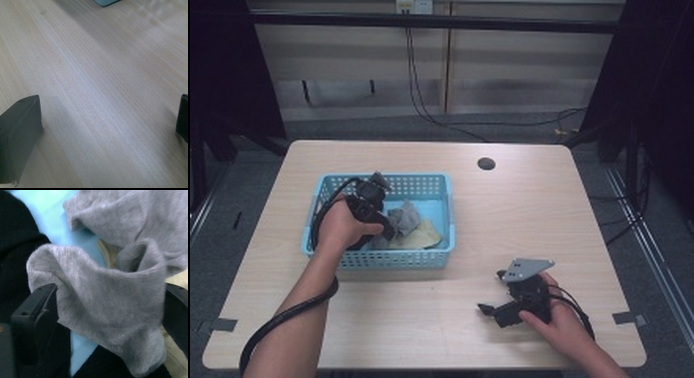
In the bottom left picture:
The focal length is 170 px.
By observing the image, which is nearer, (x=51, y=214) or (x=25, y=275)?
(x=25, y=275)

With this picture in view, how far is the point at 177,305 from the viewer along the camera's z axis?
0.268ft

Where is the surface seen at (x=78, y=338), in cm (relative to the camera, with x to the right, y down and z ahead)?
(-1.3, 4.4, 13.8)

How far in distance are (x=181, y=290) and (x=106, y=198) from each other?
0.221 feet

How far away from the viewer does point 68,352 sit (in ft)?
0.441

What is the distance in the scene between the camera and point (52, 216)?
138mm

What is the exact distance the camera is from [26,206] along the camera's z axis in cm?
13.0

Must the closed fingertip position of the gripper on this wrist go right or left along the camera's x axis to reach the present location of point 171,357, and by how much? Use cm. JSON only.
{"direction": "right", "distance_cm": 4.4}

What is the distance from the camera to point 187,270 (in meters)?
0.133

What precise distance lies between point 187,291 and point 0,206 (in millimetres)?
135

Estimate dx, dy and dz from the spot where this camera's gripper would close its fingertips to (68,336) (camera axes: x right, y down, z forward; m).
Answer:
(-0.029, 0.034, 0.021)

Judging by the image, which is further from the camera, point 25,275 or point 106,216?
point 25,275

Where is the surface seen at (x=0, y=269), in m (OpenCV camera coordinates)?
(-0.066, -0.010, 0.118)

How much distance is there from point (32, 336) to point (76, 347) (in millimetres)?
78

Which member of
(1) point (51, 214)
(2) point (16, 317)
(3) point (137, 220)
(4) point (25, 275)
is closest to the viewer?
(2) point (16, 317)

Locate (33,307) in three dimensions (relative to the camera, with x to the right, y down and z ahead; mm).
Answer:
(-26, 10, 73)

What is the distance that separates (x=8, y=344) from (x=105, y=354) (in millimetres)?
90

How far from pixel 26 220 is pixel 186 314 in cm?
12.1

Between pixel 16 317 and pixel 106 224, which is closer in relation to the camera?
pixel 16 317

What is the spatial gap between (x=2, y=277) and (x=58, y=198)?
77 millimetres

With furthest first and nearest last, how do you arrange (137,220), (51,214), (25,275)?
(51,214) > (25,275) > (137,220)

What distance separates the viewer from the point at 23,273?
0.380 ft

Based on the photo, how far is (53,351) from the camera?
131 millimetres

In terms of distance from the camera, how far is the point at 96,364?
0.130m

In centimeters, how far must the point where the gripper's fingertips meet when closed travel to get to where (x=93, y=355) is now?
5.3

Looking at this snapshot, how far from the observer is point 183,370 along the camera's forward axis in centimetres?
11.5

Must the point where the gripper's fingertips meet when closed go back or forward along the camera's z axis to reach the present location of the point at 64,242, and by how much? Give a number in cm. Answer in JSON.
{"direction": "forward", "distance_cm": 2.5}
